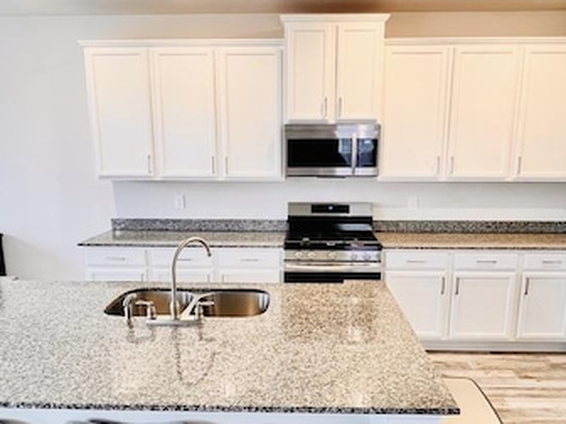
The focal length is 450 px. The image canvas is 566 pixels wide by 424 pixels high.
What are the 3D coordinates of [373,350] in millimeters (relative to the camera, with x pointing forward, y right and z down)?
(1535, 320, 493)

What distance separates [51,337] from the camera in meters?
1.69

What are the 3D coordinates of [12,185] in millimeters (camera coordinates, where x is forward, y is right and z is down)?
(4184, -2448, -221)

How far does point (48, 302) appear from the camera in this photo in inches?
82.1

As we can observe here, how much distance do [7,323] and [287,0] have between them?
2924 millimetres

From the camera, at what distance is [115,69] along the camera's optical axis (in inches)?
145

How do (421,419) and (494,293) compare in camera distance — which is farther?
(494,293)

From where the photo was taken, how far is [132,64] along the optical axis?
367cm

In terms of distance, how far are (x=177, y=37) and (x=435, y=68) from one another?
2.14 meters

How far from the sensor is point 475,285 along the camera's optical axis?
342cm

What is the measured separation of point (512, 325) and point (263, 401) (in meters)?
2.92

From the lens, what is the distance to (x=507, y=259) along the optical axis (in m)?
3.38

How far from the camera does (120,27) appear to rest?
3957 millimetres

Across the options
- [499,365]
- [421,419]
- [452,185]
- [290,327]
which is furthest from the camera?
[452,185]

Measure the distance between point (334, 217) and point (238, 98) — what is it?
130 centimetres

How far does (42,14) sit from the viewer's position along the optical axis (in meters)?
3.94

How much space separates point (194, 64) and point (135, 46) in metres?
0.48

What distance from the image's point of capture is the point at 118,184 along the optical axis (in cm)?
411

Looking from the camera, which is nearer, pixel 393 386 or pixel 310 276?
pixel 393 386

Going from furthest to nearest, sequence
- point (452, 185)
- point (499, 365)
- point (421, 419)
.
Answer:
point (452, 185)
point (499, 365)
point (421, 419)

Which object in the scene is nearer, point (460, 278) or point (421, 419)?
point (421, 419)

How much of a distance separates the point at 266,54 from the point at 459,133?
1648mm

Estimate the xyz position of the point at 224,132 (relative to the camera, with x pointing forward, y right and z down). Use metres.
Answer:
(3.70, -0.46, -0.64)
